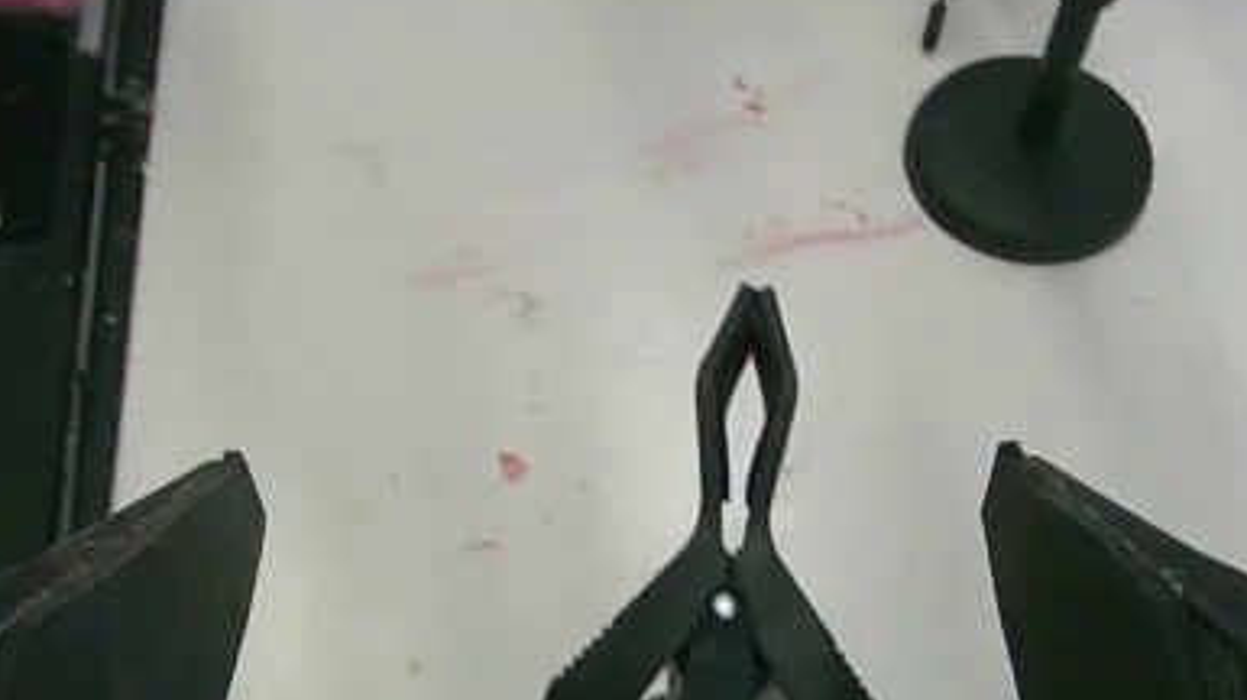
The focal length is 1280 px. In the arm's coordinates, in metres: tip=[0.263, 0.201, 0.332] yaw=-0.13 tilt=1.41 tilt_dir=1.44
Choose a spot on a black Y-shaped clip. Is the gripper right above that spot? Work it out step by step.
Black Y-shaped clip: at (723, 617)
Where the gripper would land: (624, 623)
Offset right in the picture ≈ 0.015 m
Offset up in the picture ≈ 0.001 m
Picture right, in the arm's axes = (cos(yaw), sin(yaw)) = (cos(-0.13), sin(-0.13)) = (0.992, -0.130)
Picture up, in the arm's axes = (-sin(yaw), cos(yaw)) = (0.130, 0.992)
Move = offset right × picture right + offset up × picture up = 0.015 × (0.992, -0.130) + 0.001 × (0.130, 0.992) = (0.015, -0.001) m
New position = tip + move = (0.263, 0.201) + (0.015, -0.001) = (0.278, 0.200) m
Distance to move = √(0.015² + (-0.001)²) = 0.015 m
Lined up (within 0.02 m)? 0.015 < 0.02, so yes
